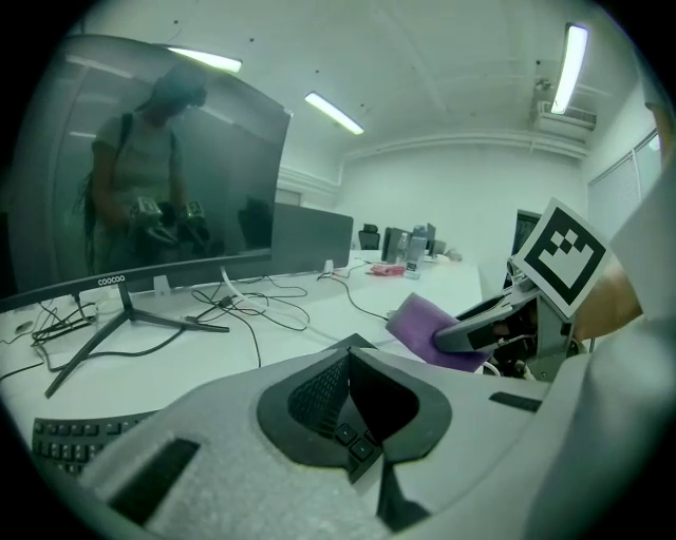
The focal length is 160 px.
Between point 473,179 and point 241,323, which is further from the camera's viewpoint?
point 473,179

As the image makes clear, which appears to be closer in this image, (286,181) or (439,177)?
(439,177)

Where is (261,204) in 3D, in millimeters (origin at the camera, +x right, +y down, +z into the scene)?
(-173, -139, 304)

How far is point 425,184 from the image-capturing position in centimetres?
256.0

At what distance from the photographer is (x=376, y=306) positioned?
0.41m

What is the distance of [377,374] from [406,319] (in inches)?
5.18

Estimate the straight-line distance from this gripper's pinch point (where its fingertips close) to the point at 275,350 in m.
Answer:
0.17

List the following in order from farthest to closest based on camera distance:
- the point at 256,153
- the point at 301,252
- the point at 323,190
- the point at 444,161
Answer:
the point at 323,190 → the point at 444,161 → the point at 301,252 → the point at 256,153

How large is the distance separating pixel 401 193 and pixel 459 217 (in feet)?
3.87

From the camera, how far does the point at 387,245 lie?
101.2cm

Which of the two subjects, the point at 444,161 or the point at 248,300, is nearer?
the point at 248,300

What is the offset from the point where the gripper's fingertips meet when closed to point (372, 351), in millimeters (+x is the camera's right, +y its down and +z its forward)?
(12, 4, -7)

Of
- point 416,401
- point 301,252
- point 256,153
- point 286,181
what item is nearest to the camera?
point 416,401

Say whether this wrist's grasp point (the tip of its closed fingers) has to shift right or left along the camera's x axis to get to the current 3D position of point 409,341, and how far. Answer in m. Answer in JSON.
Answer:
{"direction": "right", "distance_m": 0.075}

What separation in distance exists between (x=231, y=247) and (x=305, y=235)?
30.5cm

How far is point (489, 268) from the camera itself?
2055 mm

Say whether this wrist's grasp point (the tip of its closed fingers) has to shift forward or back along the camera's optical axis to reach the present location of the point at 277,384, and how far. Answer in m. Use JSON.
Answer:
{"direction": "back", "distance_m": 0.053}

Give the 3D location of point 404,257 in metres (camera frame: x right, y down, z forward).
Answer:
(0.423, -0.081, 1.067)

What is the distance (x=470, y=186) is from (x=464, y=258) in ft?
4.13

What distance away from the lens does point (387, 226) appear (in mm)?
3136

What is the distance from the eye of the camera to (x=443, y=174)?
7.667 feet

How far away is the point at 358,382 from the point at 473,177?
10.990 ft

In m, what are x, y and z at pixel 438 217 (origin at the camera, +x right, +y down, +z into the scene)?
(1.693, -0.917, 2.508)

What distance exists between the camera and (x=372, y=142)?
301.7 centimetres

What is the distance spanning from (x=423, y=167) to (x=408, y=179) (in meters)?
0.37

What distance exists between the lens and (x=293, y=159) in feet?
9.41

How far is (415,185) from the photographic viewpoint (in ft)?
8.77
